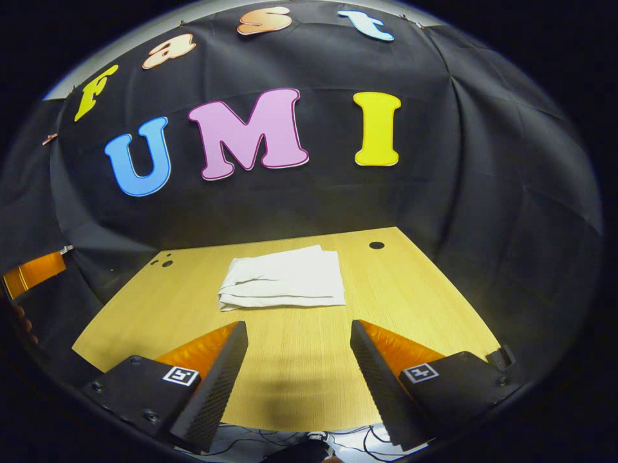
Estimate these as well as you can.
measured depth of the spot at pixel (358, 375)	26.2 cm
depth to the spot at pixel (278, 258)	62.6 cm
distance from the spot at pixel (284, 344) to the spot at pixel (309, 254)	32.4 cm
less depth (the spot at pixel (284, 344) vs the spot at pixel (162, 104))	The spot at pixel (284, 344)
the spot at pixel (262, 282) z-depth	52.5 cm
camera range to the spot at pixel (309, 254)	62.1 cm
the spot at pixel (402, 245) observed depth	67.9 cm
